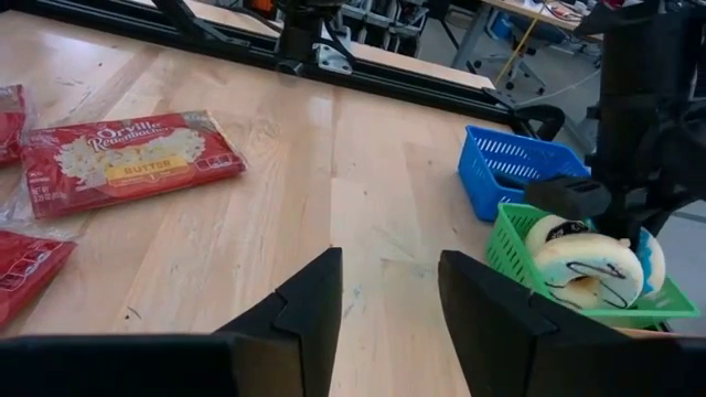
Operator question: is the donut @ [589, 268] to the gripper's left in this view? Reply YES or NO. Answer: NO
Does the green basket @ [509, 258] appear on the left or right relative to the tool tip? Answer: right
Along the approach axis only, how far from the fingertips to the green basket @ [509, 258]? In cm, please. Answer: approx. 18.9 centimeters
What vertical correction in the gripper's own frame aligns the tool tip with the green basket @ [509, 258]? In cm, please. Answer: down: 10.7 centimeters
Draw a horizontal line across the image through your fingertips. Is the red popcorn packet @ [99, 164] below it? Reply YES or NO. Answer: NO
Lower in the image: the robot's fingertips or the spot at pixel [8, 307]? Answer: the spot at pixel [8, 307]
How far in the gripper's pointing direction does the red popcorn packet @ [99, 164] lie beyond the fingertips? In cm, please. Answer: approx. 18.5 centimeters
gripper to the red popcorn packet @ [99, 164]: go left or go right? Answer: left
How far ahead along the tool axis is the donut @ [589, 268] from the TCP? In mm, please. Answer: approx. 142 millimeters
